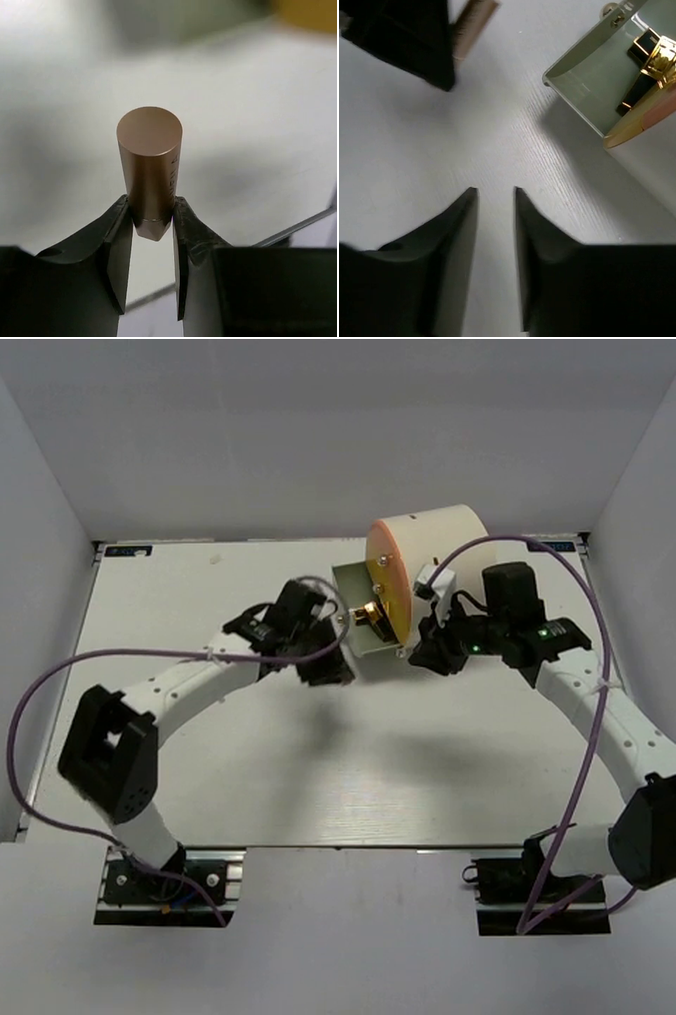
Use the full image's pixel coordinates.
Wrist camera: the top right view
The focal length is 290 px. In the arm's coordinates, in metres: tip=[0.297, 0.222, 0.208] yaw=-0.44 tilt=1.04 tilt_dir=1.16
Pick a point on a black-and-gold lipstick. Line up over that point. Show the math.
Black-and-gold lipstick: at (650, 60)
Where the gripper would land: (510, 201)
Error right in the image ≈ 0.145 m
Error up in the image ≈ 0.145 m
Image right, in the arm's axes = (cos(yaw), sin(yaw)) = (cos(-0.44), sin(-0.44)) = (0.905, -0.426)
Image up, in the arm's axes = (-sin(yaw), cos(yaw)) = (0.426, 0.905)
Move = error right * image right + error up * image up = 0.145 * (0.905, -0.426) + 0.145 * (0.426, 0.905) = (0.193, 0.069) m
New position = tip + move = (0.297, 0.222) + (0.193, 0.069) = (0.490, 0.291) m
Distance to move = sqrt(0.193^2 + 0.069^2) = 0.205 m
Already lined up (within 0.02 m)? 0.205 >= 0.02, so no
